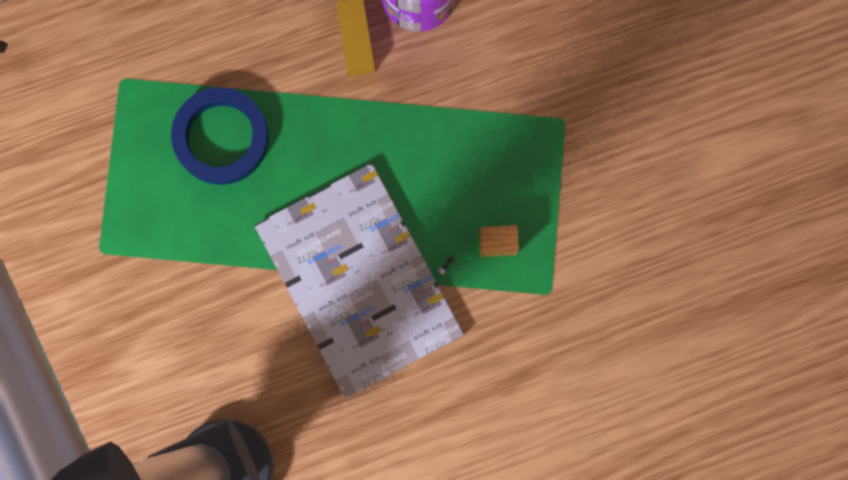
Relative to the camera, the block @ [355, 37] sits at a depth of 156 centimetres.
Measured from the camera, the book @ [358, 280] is 154 centimetres away.
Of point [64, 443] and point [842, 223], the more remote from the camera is point [842, 223].
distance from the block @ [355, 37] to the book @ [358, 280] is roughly 28 centimetres
